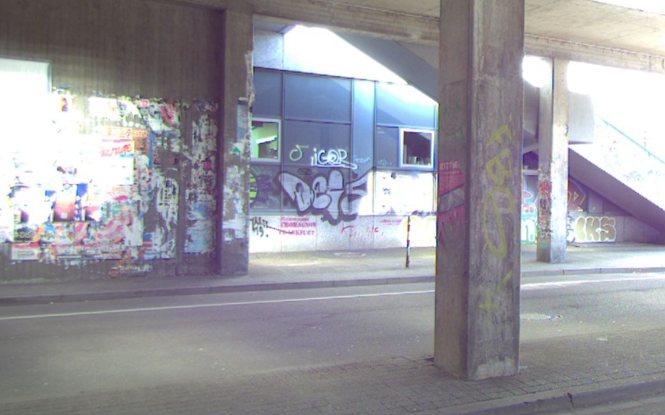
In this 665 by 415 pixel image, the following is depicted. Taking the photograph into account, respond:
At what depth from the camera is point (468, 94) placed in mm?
5088

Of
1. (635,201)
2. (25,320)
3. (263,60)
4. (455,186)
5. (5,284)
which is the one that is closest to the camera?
(455,186)

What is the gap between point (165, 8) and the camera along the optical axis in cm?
1263

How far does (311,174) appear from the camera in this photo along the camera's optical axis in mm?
17186

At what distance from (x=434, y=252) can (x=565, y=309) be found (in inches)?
145

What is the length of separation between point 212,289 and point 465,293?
6682 millimetres

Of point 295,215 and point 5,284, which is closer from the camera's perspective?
point 5,284

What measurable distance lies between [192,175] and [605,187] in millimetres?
12368

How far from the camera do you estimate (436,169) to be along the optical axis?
18.1 feet

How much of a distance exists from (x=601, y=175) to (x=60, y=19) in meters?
13.6

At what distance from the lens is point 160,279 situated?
11.7 meters

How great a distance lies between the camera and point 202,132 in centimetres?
1288

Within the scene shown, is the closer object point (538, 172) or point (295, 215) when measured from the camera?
point (538, 172)

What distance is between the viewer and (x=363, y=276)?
41.4 ft

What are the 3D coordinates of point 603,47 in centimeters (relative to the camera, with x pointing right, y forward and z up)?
(629, 1575, 359)

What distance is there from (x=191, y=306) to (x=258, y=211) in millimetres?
7410

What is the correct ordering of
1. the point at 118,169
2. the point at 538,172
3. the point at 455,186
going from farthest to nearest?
the point at 538,172 → the point at 118,169 → the point at 455,186

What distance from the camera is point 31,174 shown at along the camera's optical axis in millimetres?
11986

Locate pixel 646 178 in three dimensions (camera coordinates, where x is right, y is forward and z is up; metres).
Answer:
(8.72, 18.67, 0.77)

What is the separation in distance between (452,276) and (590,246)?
13464 mm

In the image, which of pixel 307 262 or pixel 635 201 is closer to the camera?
pixel 307 262

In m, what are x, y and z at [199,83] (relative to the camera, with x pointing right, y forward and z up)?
(-2.20, 12.77, 2.05)

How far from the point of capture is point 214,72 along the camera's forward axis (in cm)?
1284
